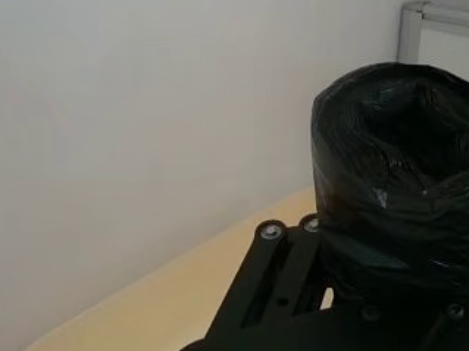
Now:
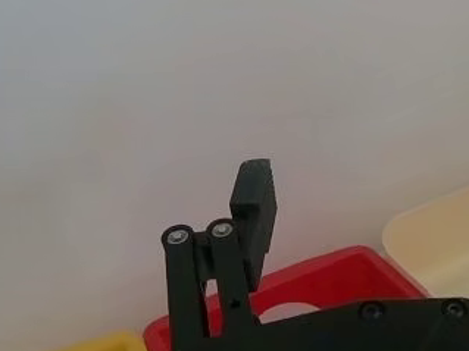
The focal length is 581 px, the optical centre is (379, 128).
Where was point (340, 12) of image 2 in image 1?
out of view
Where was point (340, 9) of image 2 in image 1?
out of view
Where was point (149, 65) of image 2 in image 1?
out of view
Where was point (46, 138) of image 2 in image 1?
out of view
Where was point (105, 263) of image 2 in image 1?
out of view
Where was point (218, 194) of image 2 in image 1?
out of view
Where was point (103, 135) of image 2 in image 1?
out of view
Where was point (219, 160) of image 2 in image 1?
out of view
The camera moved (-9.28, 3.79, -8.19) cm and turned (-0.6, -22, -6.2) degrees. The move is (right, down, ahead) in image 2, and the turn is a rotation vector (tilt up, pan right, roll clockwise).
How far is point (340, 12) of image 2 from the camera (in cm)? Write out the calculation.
In image 1: out of view, so can't triangulate
Estimated depth ≈ 47.4 cm
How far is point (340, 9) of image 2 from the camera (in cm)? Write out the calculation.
In image 1: out of view, so can't triangulate
Estimated depth ≈ 47.4 cm
